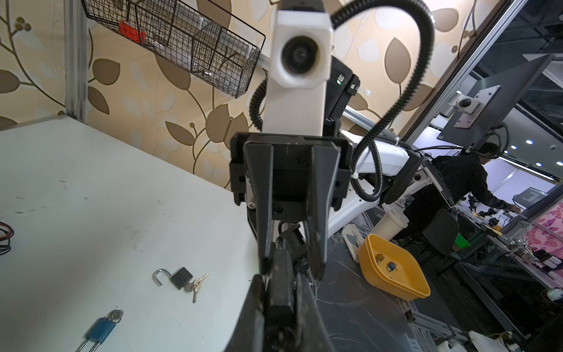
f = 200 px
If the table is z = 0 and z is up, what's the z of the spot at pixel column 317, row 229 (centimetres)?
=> It's 36.8 centimeters up.
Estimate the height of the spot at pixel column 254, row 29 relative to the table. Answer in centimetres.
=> Its height is 45.6 centimeters.
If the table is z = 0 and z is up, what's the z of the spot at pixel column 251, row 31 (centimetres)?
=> Its height is 44.9 centimeters.
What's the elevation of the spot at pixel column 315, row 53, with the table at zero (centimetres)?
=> It's 43.6 centimeters up.
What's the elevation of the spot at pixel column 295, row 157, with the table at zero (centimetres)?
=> It's 37.6 centimeters up.
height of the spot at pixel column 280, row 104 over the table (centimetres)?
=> Its height is 40.1 centimeters.
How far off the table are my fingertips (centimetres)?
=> I'd estimate 34.4 centimeters.
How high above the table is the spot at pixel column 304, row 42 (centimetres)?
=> It's 43.8 centimeters up.
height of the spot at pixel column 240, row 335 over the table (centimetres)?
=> It's 35.8 centimeters up.
